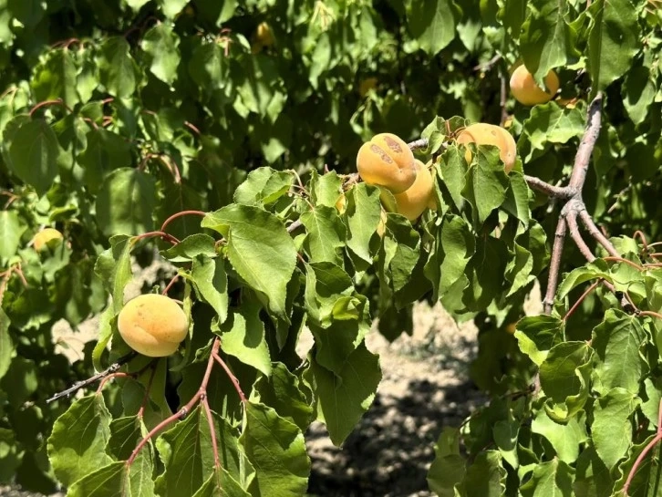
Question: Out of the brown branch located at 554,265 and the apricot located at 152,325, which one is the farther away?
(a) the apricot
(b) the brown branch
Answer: b

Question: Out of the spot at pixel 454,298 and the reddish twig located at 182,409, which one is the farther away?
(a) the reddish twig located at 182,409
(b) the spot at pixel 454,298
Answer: b

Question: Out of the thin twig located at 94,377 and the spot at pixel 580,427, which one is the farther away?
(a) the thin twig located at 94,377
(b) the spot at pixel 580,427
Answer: b

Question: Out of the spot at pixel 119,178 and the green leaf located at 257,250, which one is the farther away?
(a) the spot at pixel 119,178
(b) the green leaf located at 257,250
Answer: a

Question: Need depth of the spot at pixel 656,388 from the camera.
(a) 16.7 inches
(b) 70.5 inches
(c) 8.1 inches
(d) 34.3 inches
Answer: d

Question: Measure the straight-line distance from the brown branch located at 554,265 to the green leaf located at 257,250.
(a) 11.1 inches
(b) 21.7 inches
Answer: a

